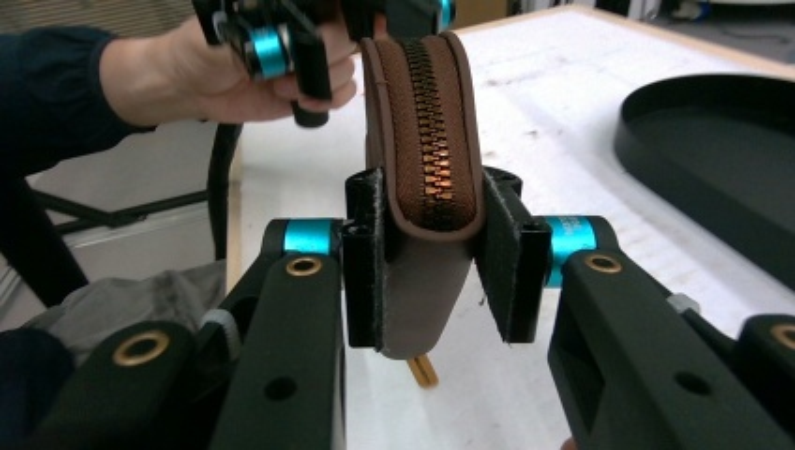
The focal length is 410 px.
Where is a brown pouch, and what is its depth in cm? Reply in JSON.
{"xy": [422, 149], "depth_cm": 10.5}
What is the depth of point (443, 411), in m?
0.186
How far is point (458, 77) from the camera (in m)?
0.112
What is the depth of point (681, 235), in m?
0.247
